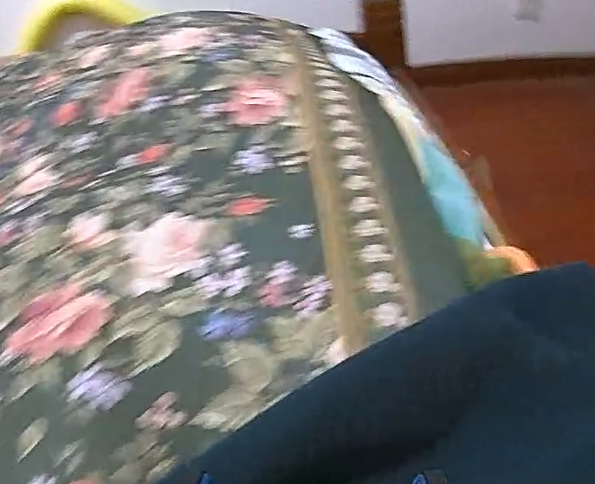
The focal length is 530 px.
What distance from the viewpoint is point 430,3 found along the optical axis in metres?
1.410

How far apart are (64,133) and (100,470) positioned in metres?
0.380

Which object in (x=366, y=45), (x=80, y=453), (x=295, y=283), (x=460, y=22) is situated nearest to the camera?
(x=80, y=453)

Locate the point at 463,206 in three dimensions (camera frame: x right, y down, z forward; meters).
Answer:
(0.098, -0.024, 0.308)

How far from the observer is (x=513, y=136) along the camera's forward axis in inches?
52.60

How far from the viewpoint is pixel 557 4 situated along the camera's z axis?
142.4 cm

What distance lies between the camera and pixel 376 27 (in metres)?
0.821

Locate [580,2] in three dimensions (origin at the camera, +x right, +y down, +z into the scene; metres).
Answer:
(0.869, -0.813, 1.415)

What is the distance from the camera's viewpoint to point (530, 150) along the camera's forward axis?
1.285 m

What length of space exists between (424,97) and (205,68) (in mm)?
1207

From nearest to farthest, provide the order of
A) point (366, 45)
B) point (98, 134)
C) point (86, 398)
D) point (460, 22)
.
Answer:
point (86, 398)
point (98, 134)
point (366, 45)
point (460, 22)

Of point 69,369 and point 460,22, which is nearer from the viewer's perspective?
point 69,369

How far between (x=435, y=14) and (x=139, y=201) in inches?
53.31

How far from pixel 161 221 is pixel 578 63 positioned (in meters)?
1.699

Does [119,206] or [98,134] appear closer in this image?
[119,206]

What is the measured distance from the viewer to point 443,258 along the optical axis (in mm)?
268

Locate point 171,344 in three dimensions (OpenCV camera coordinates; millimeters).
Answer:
(-67, 52, 272)

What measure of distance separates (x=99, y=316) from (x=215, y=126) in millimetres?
179

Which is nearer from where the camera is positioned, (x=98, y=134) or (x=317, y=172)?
(x=317, y=172)

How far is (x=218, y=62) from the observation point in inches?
18.06

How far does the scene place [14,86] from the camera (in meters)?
0.619

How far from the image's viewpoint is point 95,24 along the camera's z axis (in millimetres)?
1293

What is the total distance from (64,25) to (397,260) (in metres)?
1.355
